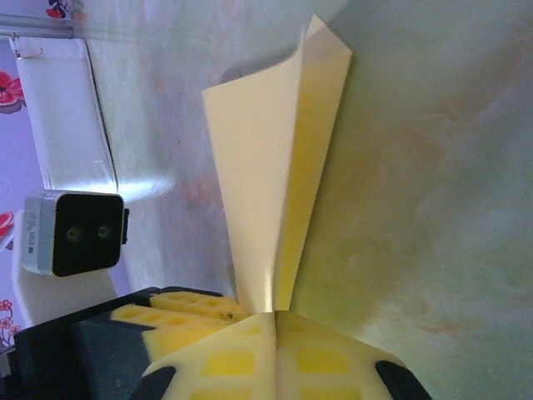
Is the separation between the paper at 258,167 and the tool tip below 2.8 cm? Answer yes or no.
No.
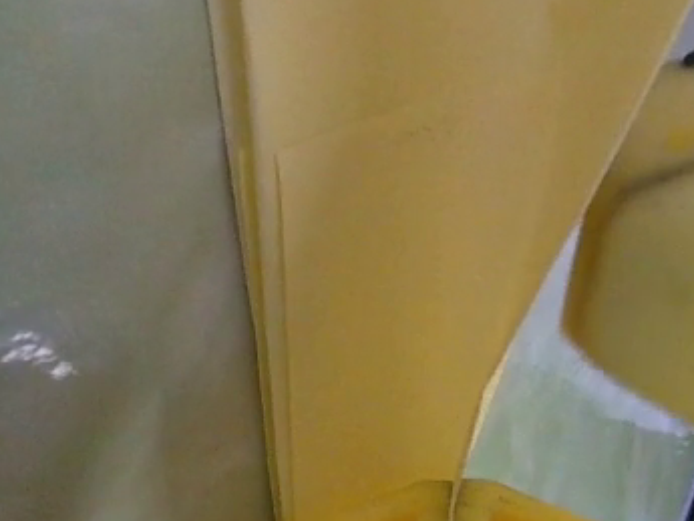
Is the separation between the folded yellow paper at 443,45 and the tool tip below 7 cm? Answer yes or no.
Yes.
